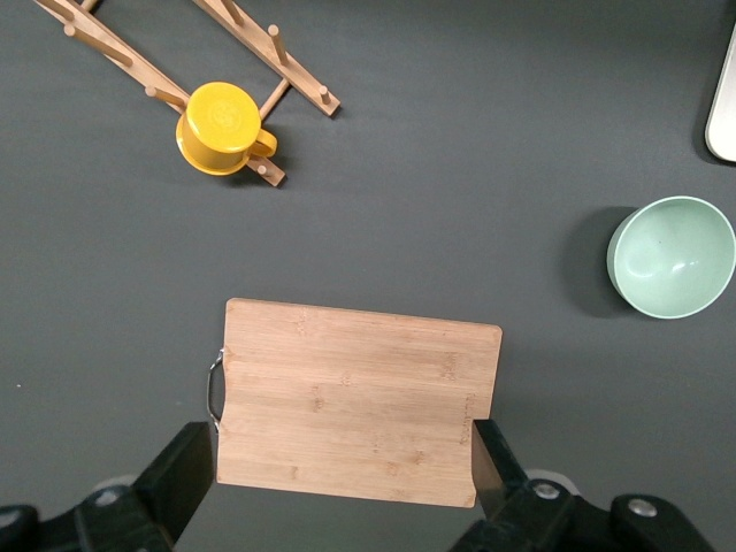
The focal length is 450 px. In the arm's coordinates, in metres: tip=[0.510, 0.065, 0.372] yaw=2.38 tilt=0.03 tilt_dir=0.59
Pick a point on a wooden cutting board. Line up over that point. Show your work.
Wooden cutting board: at (351, 403)
Where the gripper would land: (365, 296)
Offset right in the image ≈ -0.019 m
Offset up in the image ≈ -0.130 m
Image right, in the arm's axes = (cos(yaw), sin(yaw)) = (cos(2.38), sin(2.38)) = (-0.724, 0.690)
Image up, in the arm's axes = (-sin(yaw), cos(yaw)) = (-0.690, -0.724)
Move = offset right × image right + offset up × image up = -0.019 × (-0.724, 0.690) + (-0.130) × (-0.690, -0.724) = (0.103, 0.081) m
Target = tip + move = (0.510, 0.065) + (0.103, 0.081) = (0.613, 0.146) m
Distance to move = √(0.103² + 0.081²) = 0.131 m
Lined up already (within 0.02 m)? 0.131 ≥ 0.02, so no
